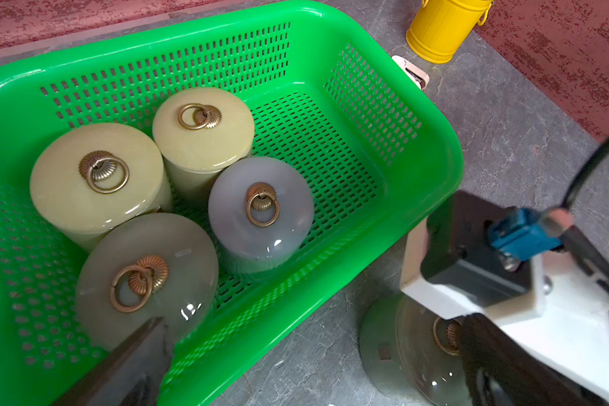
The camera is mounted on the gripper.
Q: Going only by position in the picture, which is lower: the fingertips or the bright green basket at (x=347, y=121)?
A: The fingertips are lower in the picture.
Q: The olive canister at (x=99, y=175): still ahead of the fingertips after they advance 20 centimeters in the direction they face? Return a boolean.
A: False
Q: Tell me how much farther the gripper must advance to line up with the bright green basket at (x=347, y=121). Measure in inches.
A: The bright green basket at (x=347, y=121) is 12.5 inches ahead.
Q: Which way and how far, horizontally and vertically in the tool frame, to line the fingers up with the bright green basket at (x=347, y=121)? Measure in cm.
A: In the tool frame, pointing the fingers straight at the bright green basket at (x=347, y=121) calls for a shift of 4.2 centimeters to the right and 5.1 centimeters down.
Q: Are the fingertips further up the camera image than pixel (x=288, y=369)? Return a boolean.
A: True.
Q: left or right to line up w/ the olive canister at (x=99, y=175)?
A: Confirmed: left.
